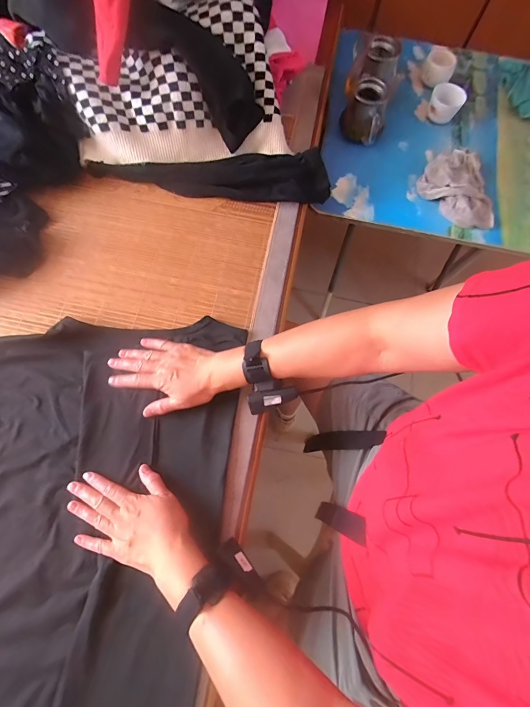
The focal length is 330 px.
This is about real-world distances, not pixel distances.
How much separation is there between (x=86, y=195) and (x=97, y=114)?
0.134 m

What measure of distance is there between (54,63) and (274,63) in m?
0.391

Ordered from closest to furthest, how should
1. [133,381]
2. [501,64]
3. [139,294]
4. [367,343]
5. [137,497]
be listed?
[367,343] → [137,497] → [133,381] → [139,294] → [501,64]

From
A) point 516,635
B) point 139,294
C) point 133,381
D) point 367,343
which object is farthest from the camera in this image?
point 139,294

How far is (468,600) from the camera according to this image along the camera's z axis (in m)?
0.215

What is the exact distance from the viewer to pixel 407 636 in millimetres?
254

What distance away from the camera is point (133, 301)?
55.4 cm

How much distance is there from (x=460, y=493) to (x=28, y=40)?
3.033 ft

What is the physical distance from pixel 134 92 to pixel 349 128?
43.5 centimetres

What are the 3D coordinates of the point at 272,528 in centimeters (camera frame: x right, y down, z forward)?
(2.2, 54.0, 102.8)

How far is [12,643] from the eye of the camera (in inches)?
15.94

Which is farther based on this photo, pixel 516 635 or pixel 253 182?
pixel 253 182

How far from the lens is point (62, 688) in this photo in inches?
15.15

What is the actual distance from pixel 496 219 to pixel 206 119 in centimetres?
60.4

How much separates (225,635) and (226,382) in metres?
0.267

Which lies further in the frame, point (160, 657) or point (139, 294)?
point (139, 294)

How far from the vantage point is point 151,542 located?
40.0 cm

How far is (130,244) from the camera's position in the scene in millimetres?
593

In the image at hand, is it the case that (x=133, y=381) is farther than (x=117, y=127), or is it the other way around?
(x=117, y=127)

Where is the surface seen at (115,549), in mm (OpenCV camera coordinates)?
(-187, 246, 418)

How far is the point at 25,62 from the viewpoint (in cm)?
58.7

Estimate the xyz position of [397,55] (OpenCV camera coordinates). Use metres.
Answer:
(0.274, -0.617, 0.690)

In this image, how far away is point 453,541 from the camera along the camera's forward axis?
25.0 centimetres
